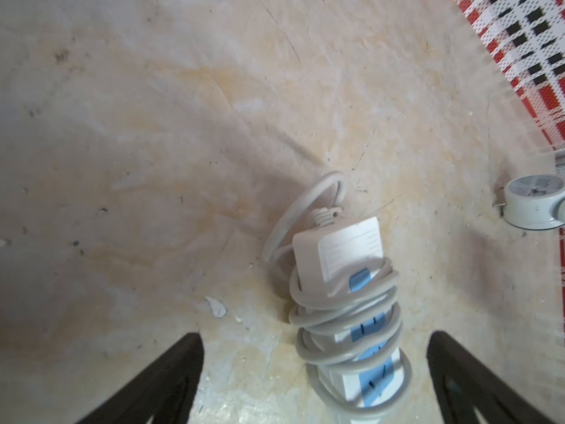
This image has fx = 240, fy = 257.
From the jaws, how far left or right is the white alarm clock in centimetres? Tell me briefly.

Close to 33.1 cm right.

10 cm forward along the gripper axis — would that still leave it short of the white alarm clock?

Yes.

